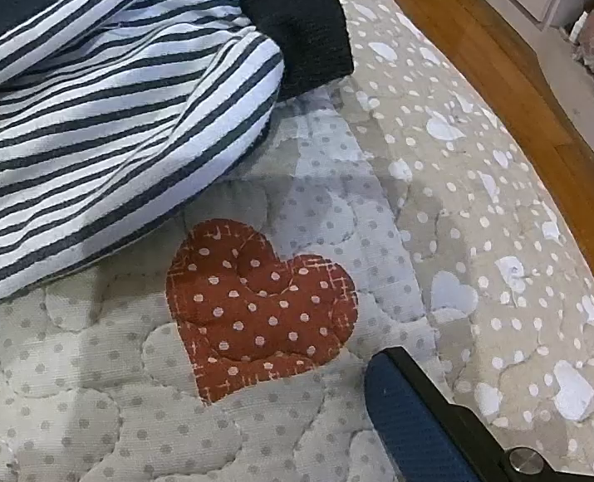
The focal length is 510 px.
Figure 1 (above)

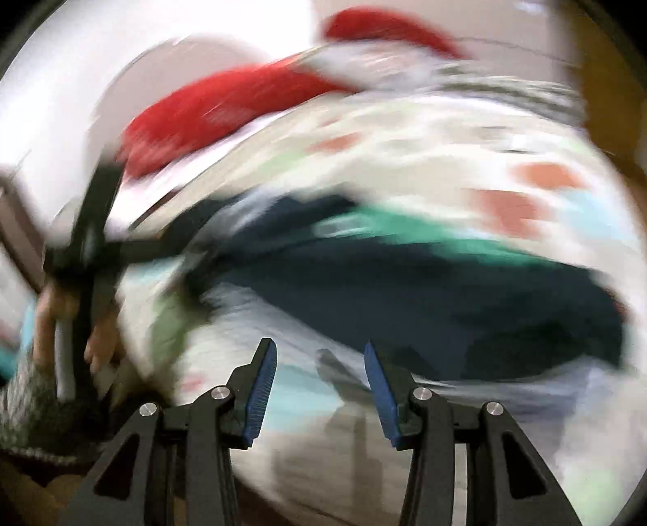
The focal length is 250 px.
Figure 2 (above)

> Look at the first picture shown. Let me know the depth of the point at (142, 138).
11.6 cm
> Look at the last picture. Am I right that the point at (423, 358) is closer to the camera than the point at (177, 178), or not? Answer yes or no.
yes
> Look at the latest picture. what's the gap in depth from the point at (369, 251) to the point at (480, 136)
12.7 cm
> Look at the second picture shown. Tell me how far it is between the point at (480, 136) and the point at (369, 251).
32.8 cm
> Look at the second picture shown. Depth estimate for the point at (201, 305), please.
23.0 cm
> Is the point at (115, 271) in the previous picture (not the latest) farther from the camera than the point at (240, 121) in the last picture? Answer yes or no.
no
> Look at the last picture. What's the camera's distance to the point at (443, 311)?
14.7 cm
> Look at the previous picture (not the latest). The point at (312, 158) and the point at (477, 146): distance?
7.0 cm
